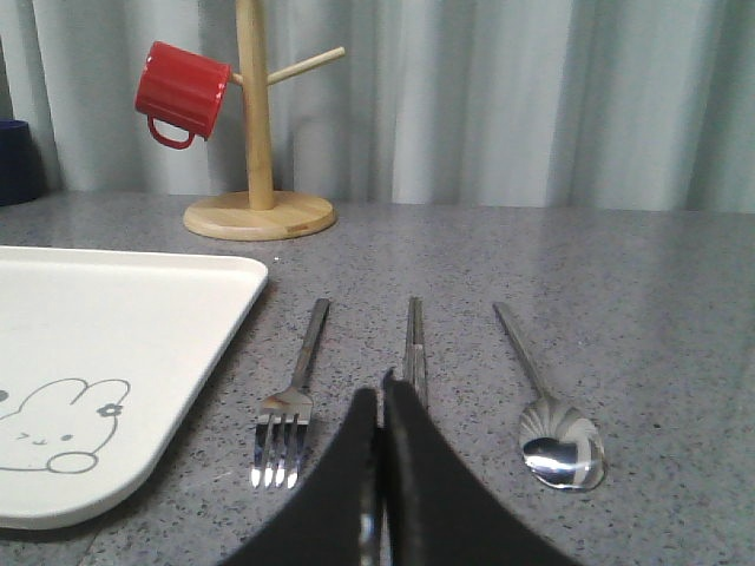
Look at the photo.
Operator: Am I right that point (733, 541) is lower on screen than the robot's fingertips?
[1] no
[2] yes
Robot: 2
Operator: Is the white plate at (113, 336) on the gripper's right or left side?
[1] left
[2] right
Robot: 1
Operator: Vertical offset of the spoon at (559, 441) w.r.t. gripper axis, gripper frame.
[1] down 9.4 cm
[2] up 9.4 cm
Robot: 1
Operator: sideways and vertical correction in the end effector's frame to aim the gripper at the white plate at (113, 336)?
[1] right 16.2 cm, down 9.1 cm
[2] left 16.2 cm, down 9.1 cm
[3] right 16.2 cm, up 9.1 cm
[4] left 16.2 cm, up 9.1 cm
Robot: 2
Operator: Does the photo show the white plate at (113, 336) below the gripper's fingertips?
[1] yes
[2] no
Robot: 2
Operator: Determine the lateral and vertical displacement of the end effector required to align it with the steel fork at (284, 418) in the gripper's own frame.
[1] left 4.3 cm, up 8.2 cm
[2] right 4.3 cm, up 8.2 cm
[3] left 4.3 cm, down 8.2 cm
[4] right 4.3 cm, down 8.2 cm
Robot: 3
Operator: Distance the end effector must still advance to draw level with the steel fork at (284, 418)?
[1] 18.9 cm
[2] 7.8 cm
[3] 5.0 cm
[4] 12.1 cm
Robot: 4
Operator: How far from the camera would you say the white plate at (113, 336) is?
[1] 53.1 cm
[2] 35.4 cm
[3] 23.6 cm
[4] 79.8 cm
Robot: 2
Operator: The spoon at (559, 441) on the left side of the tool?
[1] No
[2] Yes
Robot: 1
